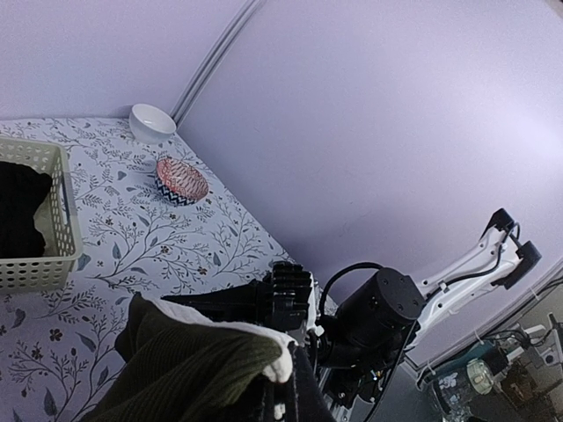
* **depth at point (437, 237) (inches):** 24.5
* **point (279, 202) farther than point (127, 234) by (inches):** 12.7
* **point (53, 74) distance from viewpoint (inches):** 16.8
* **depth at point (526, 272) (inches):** 12.3
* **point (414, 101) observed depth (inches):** 23.3
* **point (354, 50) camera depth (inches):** 24.5
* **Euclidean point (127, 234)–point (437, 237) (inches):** 25.1
